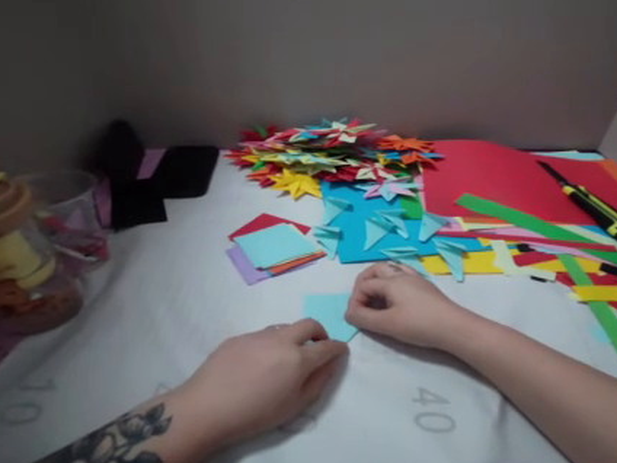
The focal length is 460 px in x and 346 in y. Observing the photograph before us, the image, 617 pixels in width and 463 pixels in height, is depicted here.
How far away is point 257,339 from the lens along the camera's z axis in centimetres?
36.4

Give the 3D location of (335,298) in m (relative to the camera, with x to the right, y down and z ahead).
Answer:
(0.028, 0.086, 0.460)

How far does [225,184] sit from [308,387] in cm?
40.0

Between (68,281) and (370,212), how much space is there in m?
0.33

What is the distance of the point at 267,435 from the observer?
0.35 metres

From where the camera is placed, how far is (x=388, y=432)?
34.6 cm

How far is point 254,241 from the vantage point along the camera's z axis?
53.6cm

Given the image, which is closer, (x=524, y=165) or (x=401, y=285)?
(x=401, y=285)

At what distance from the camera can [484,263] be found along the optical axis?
0.49m

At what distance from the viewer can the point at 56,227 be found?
521mm

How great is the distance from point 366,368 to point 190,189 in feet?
1.30

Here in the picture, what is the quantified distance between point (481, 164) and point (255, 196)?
0.34m

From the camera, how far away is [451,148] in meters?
0.69

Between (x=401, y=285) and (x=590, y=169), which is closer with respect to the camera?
(x=401, y=285)

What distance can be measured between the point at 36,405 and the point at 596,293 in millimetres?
503

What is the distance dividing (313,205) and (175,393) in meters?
0.34

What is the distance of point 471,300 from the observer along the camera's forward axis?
0.46 metres

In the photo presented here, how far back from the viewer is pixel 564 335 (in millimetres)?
416

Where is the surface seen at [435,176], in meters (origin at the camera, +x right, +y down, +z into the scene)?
(0.182, -0.105, 0.634)

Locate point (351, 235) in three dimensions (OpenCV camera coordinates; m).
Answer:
(0.051, 0.005, 0.535)
